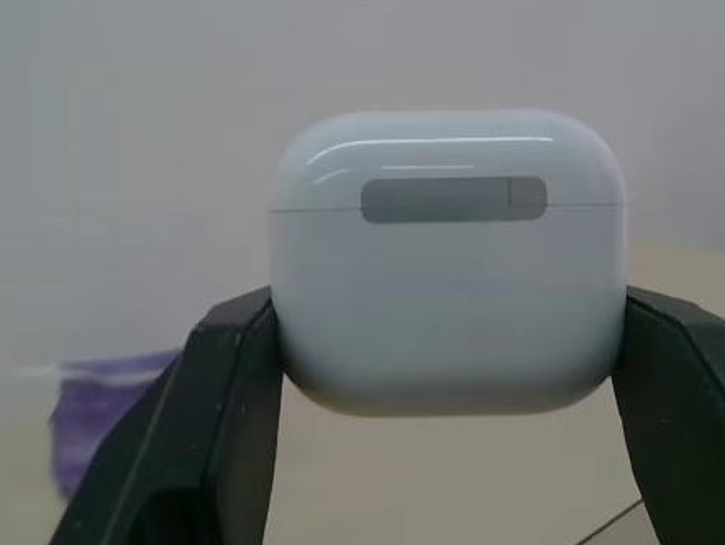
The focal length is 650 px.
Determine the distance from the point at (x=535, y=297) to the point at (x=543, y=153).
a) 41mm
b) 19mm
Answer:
b)
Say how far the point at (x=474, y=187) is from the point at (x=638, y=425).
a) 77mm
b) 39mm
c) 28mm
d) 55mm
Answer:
b)
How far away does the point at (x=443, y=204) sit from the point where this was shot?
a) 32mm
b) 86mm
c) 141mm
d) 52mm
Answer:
b)
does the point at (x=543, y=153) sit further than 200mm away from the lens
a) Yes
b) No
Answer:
b)
